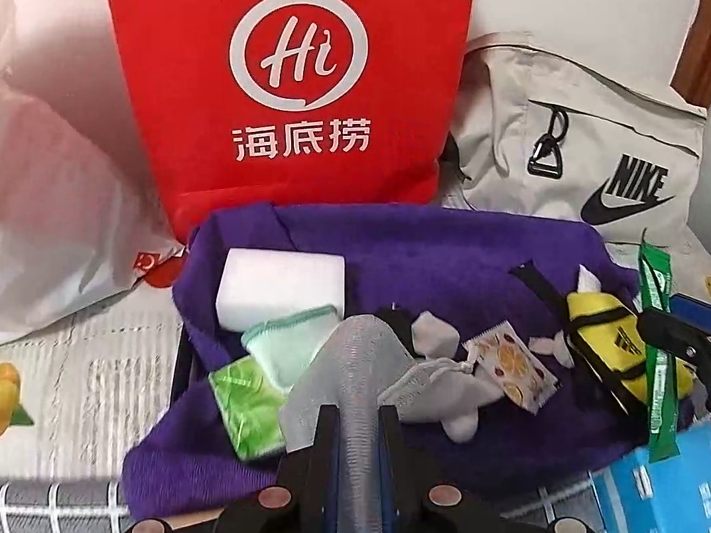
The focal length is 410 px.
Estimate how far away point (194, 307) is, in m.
0.238
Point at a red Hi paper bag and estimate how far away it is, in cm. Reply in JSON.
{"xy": [294, 22], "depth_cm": 19.3}
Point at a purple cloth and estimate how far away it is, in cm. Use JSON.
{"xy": [422, 258], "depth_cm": 32.0}
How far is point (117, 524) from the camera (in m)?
0.174
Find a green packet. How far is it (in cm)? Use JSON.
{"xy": [654, 264], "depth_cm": 18.1}
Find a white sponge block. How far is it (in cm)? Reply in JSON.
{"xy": [264, 286], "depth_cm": 25.1}
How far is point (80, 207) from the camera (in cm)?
22.1
